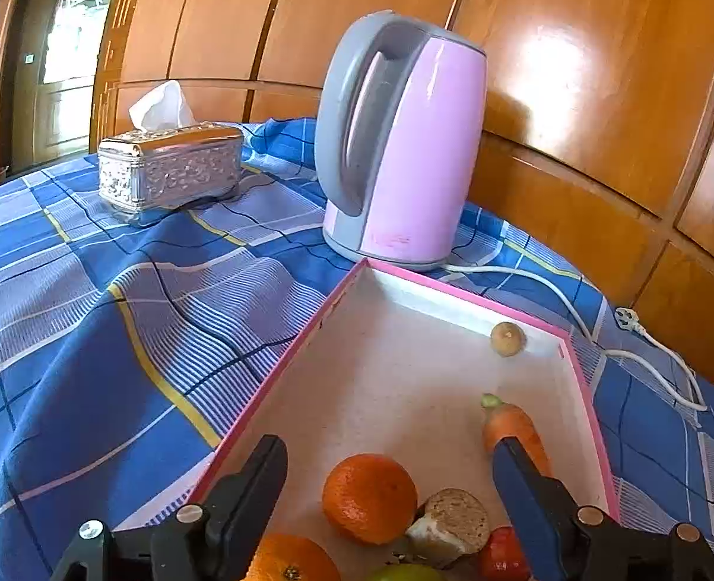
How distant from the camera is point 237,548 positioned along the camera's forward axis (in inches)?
2.46

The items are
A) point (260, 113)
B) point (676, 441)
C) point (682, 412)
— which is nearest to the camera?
point (676, 441)

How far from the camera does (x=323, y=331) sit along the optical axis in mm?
233

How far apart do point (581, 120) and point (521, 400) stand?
1.297ft

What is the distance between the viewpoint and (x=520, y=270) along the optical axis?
1.371 feet

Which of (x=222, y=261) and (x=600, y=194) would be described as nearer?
(x=222, y=261)

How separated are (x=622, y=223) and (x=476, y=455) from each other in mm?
414

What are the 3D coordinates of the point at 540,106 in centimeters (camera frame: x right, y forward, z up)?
(24.2, 41.2, 26.5)

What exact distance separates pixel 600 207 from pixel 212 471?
0.521m

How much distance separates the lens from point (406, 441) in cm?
18.5

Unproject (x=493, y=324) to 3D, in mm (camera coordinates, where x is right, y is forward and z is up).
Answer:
(112, 285, -26)

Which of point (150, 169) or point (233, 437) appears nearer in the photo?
point (233, 437)

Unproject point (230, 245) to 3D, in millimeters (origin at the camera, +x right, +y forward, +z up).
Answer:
(-128, 355, 48)

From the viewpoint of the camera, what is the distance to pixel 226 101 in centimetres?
70.3

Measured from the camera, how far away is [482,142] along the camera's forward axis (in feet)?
1.571

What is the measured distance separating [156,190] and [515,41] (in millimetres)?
502

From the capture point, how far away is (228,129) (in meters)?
0.431

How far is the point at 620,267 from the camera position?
16.45 inches

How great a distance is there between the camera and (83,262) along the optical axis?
0.281 metres

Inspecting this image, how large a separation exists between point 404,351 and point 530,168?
1.184ft

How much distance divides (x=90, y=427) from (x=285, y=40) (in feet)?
2.332

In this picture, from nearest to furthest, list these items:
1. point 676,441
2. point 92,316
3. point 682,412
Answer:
1. point 92,316
2. point 676,441
3. point 682,412

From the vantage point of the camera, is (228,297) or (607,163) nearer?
(228,297)
